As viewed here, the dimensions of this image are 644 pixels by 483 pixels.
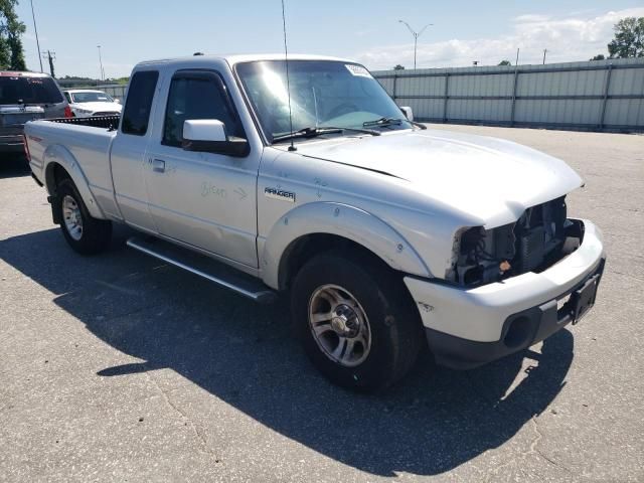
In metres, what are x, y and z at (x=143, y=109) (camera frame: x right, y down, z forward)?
(-1.54, -1.14, 4.48)

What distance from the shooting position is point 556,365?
3439 mm

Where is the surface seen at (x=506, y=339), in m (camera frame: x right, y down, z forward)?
(0.94, 0.50, 2.65)

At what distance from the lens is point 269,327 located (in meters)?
4.08

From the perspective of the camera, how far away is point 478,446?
2705 mm

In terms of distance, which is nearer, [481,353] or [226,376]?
[481,353]

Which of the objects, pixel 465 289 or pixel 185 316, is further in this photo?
pixel 185 316

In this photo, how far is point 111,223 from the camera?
5797 mm

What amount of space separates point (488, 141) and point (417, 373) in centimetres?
178

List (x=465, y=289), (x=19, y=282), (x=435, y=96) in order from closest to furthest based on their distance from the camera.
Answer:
(x=465, y=289)
(x=19, y=282)
(x=435, y=96)

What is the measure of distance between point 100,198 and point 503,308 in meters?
4.12

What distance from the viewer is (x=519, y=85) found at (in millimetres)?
25375

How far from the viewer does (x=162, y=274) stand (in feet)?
17.1

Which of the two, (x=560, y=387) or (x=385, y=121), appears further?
(x=385, y=121)

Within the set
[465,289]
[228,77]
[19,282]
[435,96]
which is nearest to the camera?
[465,289]

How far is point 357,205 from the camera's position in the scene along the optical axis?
2.86 m

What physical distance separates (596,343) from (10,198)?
912 centimetres

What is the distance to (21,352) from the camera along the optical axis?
3.72 m

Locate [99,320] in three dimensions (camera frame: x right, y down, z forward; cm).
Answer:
(-180, 64, 421)

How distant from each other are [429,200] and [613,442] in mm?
1582

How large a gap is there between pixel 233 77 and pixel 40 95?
29.8ft

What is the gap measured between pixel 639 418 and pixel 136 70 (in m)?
4.56

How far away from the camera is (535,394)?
10.3ft
